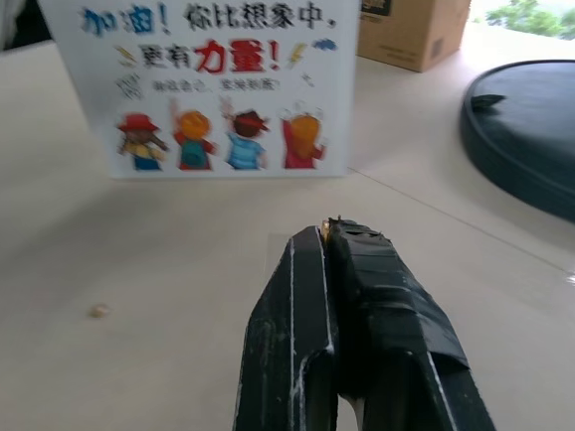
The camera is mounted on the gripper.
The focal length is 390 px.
Query: So how far away from us is pixel (401, 166) in this picture? Tell me briefly.
Result: It's 25.0 centimetres away.
Query: Has pixel (453, 141) got more than 67 centimetres of space between it and the camera? (yes/no)
Result: no
Query: Between pixel (411, 17) and pixel (329, 203), what's the distance? Tell me briefly.
Result: approx 23.6 centimetres
